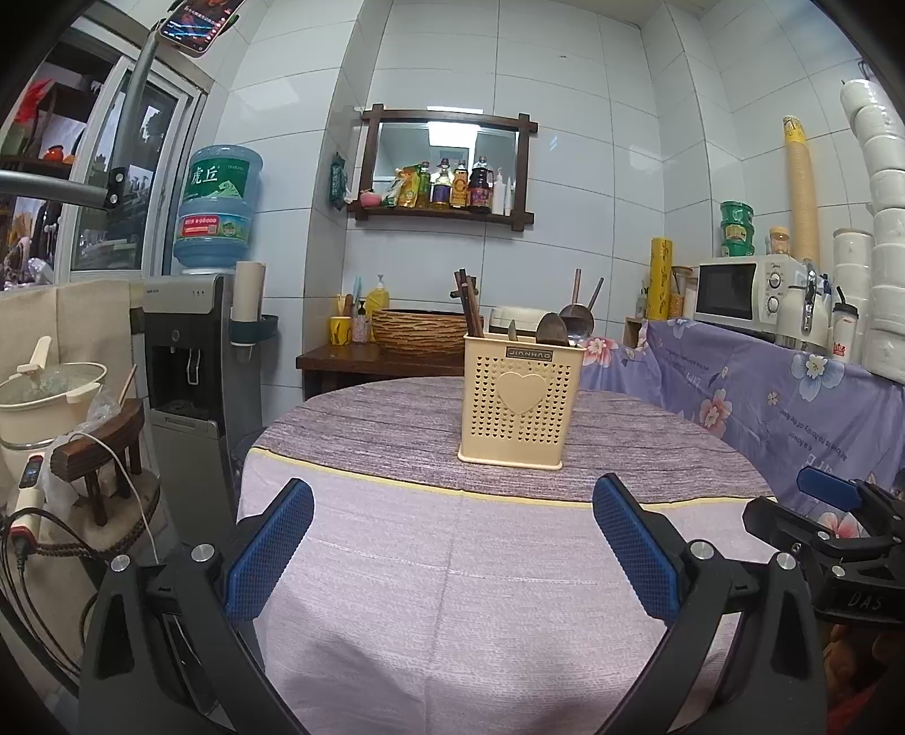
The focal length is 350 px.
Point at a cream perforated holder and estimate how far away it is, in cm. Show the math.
Pixel: (520, 389)
Opposite edges: (463, 396), (572, 407)
Size in pixels = sqrt((572 - 463)**2 + (407 - 396)**2) = 110 px
Real size ~ 13.0 cm
Depth = focal length * real size / size in pixels = 350 * 13.0 / 110 = 41.4 cm
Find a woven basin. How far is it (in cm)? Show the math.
Pixel: (400, 330)
Opposite edges: (417, 353), (420, 310)
Size in pixels = sqrt((420 - 417)**2 + (353 - 310)**2) = 43 px
Real size ~ 13.0 cm
Depth = focal length * real size / size in pixels = 350 * 13.0 / 43 = 105.8 cm
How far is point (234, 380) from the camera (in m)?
0.887
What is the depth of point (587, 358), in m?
1.020
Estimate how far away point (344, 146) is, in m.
1.095
